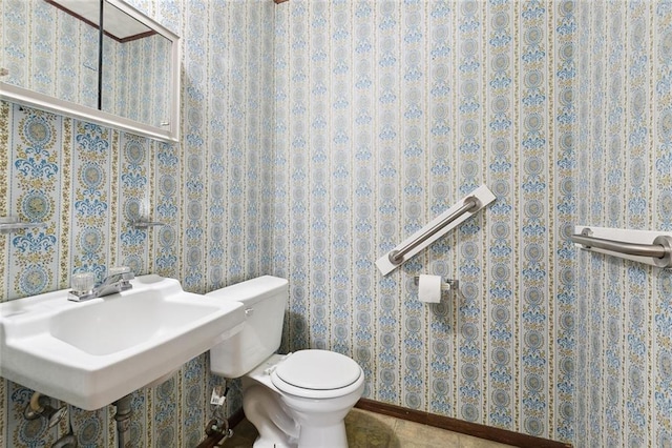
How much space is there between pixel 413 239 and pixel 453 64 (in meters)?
0.90

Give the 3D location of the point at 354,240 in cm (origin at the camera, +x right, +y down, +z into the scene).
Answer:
(10, 9, 175)

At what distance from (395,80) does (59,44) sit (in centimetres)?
137

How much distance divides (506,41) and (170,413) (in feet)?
7.29

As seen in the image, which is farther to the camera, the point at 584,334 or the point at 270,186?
the point at 270,186

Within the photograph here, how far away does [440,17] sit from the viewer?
1.60 metres

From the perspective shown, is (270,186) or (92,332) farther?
(270,186)

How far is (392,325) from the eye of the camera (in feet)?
5.53

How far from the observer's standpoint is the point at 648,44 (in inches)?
33.1

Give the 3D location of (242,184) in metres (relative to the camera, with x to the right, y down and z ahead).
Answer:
(-0.50, -0.21, 1.66)

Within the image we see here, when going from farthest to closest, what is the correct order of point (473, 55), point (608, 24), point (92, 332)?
point (473, 55) → point (608, 24) → point (92, 332)

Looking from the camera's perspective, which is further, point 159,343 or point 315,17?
point 315,17

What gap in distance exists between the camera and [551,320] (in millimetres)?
1449

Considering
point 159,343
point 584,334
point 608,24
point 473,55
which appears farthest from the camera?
point 473,55

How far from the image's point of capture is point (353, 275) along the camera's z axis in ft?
5.77

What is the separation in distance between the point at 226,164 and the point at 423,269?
3.71 ft

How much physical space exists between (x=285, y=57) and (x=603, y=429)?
226 centimetres

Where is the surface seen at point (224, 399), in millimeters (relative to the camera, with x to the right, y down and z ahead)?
(-482, 753, 1354)

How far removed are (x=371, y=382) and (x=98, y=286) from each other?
138 centimetres

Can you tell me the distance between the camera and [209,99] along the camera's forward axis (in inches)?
56.8

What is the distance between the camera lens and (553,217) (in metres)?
1.44

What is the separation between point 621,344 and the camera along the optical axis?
0.96 meters

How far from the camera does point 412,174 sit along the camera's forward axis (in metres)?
1.64
